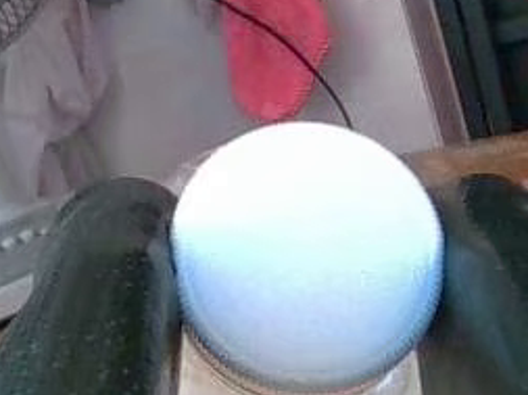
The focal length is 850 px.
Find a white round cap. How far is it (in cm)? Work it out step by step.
Pixel: (307, 247)
Opposite edges: (290, 123), (329, 394)
Size in the image = √((329 − 290)² + (394 − 123)²) = 274 px
Real size ≈ 2.9 cm
Depth = focal length × real size / size in the image = 850 × 2.9 / 274 = 9.0 cm
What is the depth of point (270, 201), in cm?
9.0
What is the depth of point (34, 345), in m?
0.067
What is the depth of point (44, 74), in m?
1.003
